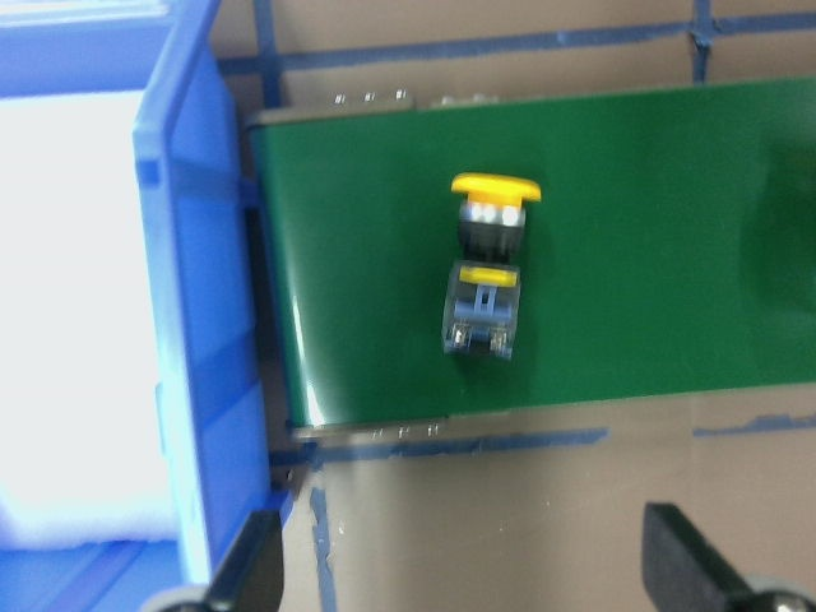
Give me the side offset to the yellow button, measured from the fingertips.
I'd say 2.4 cm to the right.
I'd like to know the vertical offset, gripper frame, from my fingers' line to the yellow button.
Roughly 5.9 cm up.
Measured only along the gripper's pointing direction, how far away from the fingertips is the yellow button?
Roughly 13.5 cm ahead of the tips.
